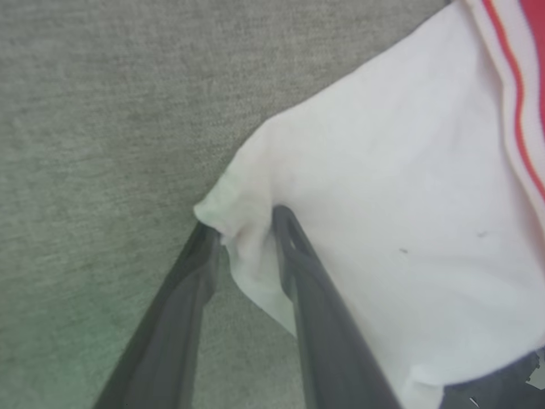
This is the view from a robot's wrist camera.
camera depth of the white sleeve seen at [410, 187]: 109 mm.
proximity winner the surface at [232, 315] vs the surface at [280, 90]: The surface at [280, 90].
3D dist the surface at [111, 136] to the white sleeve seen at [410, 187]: 105 mm.
